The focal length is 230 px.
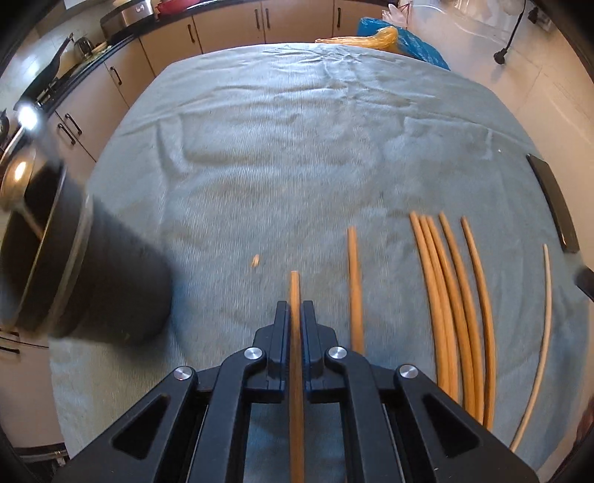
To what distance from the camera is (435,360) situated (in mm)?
114

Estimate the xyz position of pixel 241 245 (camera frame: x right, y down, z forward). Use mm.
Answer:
(-35, -2, 144)

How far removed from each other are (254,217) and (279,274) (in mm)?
43

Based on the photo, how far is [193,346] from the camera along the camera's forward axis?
12.1cm

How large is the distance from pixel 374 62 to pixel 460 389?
419 mm

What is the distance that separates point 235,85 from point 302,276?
247 millimetres

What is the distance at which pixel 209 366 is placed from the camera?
0.116m

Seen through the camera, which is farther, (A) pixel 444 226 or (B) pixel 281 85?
(B) pixel 281 85

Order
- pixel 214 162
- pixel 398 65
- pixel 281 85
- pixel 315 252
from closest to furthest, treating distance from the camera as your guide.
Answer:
1. pixel 315 252
2. pixel 214 162
3. pixel 281 85
4. pixel 398 65

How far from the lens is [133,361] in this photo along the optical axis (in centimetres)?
11.4

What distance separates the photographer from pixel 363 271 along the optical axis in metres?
0.138

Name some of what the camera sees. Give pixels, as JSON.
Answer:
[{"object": "dark round metal-rimmed container", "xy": [55, 260]}]

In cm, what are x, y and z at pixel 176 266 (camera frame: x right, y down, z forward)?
(-8.0, 1.2, 13.9)

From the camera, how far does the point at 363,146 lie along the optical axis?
0.177m

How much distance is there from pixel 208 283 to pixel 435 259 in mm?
151

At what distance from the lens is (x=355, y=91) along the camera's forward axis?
21.2 cm

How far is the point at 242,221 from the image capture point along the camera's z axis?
0.496 ft

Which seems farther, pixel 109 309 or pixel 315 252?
pixel 315 252
